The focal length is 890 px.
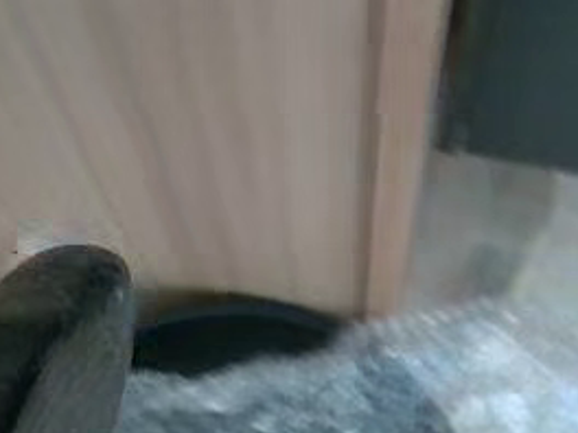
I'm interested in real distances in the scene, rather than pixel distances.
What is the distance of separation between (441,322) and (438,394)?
0.047 meters

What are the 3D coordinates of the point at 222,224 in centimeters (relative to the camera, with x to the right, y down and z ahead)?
(-3.4, 0.4, 45.6)

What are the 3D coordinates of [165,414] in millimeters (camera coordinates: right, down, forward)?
(-71, 114, 512)

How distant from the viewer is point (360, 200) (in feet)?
1.312

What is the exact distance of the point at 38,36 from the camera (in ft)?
1.100

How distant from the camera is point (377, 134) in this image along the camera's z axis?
0.349m

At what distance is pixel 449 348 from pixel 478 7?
7.88 inches

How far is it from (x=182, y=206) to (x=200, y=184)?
3.2cm

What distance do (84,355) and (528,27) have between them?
0.459 metres

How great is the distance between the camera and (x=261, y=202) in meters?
0.423

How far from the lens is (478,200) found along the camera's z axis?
0.877 m

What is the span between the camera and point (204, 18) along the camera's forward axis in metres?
0.303

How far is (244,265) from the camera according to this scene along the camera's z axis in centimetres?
50.3

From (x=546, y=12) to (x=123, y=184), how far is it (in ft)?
0.806

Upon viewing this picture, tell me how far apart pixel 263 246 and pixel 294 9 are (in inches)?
7.93

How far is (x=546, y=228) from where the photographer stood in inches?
33.89

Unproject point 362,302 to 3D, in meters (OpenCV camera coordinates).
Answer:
(0.042, 0.050, 0.516)

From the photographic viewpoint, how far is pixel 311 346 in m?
0.537
